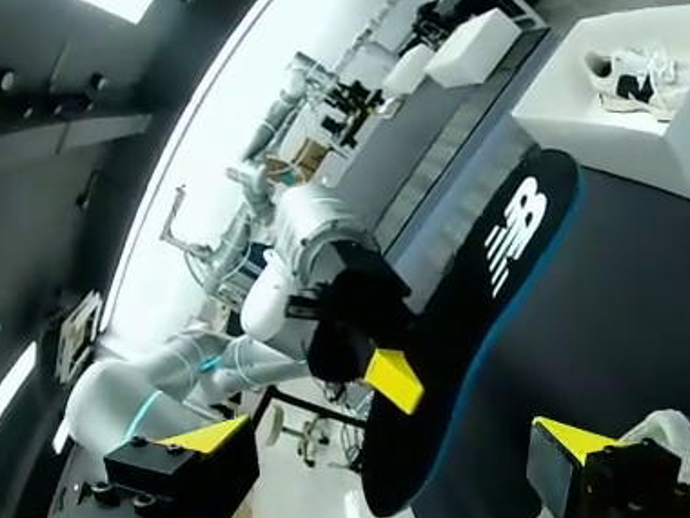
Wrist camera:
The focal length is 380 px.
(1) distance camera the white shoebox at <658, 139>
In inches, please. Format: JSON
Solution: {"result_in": 12.8}
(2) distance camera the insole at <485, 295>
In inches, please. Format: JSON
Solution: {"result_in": 7.2}
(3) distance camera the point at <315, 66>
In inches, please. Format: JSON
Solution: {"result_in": 56.1}
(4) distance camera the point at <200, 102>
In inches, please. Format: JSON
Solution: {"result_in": 164.8}
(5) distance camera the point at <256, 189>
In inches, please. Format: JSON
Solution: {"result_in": 55.3}
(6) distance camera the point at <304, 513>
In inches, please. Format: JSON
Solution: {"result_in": 92.3}
